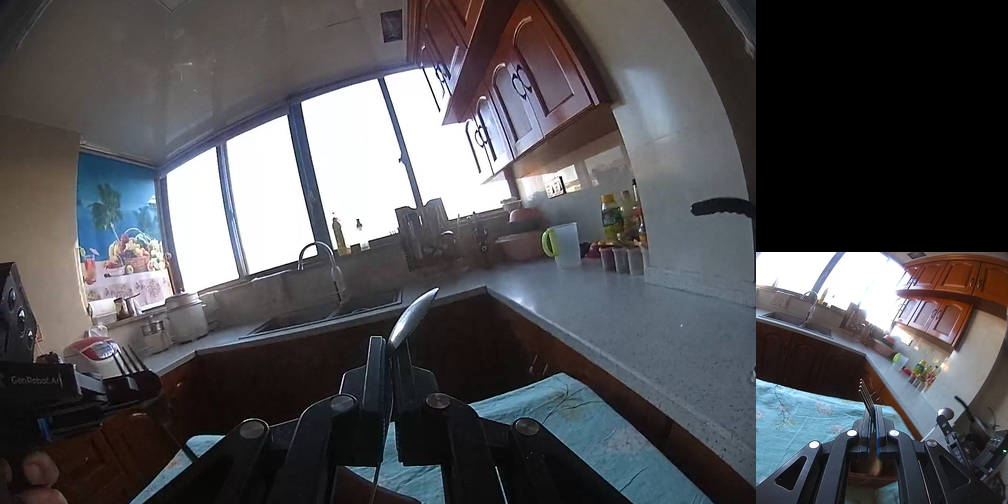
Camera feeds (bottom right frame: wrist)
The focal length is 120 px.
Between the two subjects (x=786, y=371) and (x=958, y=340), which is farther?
(x=786, y=371)

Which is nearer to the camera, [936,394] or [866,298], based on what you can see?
[936,394]

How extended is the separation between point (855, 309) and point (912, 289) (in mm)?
690

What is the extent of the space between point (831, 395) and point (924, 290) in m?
1.47

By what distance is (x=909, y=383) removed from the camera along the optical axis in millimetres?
1053

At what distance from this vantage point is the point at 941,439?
0.51m

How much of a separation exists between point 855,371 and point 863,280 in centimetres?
131.2

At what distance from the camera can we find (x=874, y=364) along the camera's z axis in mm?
998

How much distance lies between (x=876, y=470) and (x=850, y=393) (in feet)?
3.58

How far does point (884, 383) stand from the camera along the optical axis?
825 mm

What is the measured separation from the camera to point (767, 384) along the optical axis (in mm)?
280

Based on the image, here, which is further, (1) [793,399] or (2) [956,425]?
(2) [956,425]

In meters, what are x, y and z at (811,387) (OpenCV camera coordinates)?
(-0.710, 0.097, 1.084)

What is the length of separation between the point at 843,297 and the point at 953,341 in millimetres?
1434

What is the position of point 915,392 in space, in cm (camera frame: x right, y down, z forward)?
(26.0, 10.9, 93.1)

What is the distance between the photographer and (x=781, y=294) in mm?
799

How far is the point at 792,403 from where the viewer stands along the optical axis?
305 mm

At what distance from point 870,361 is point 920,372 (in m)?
0.52

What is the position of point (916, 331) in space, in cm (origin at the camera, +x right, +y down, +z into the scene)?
(38.4, -49.4, 123.0)

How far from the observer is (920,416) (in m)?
0.62

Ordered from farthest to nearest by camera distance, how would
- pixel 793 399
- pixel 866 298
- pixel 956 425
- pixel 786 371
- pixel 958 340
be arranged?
pixel 866 298 > pixel 786 371 > pixel 958 340 > pixel 956 425 > pixel 793 399

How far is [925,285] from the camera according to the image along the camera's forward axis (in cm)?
91.8

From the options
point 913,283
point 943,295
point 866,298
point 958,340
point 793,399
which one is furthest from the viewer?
point 866,298
